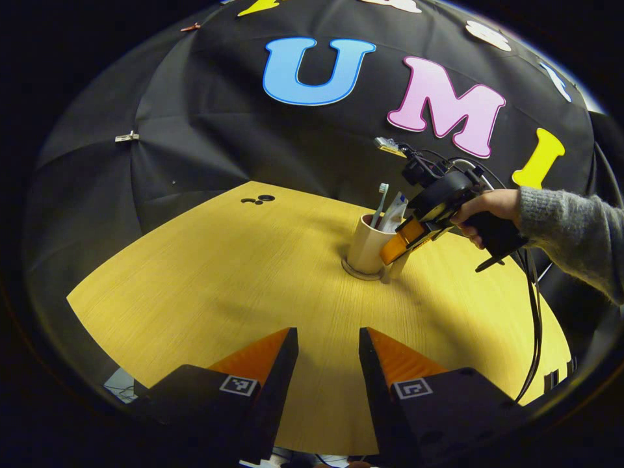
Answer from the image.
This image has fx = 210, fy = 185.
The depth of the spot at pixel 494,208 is 180 mm.
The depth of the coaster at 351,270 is 394 mm.
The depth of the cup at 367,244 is 353 mm.
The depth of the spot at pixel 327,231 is 532 mm.
